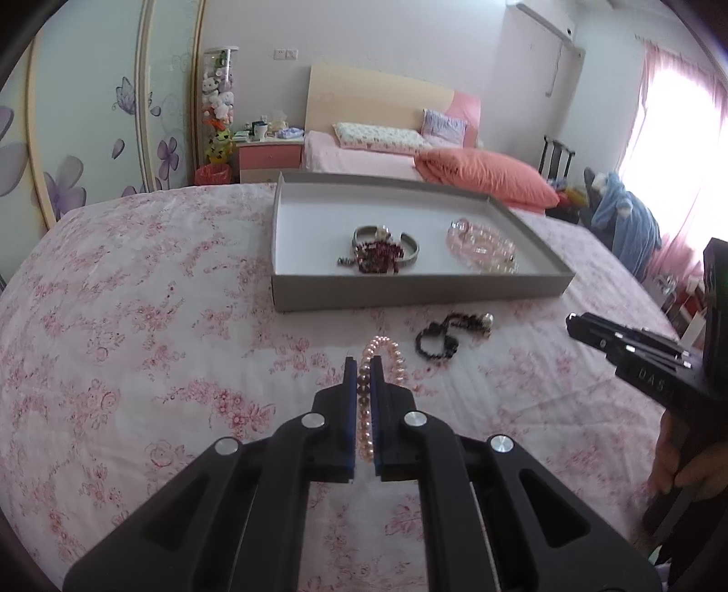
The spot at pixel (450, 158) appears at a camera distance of 1165 millimetres.
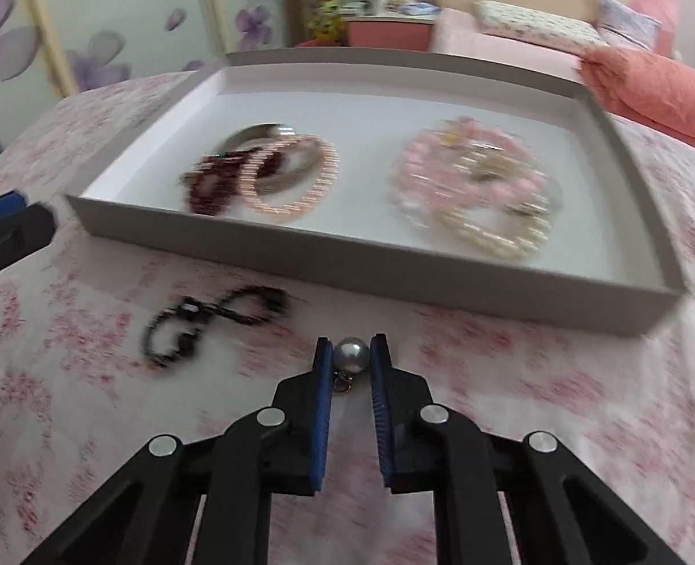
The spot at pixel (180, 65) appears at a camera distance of 1075 millimetres.
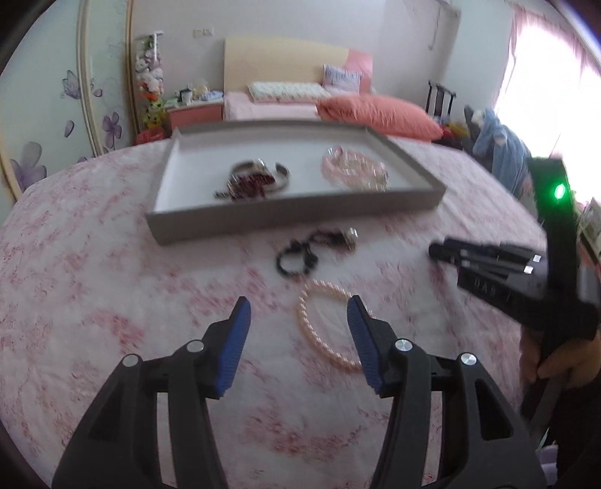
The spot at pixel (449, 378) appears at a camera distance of 61 millimetres.
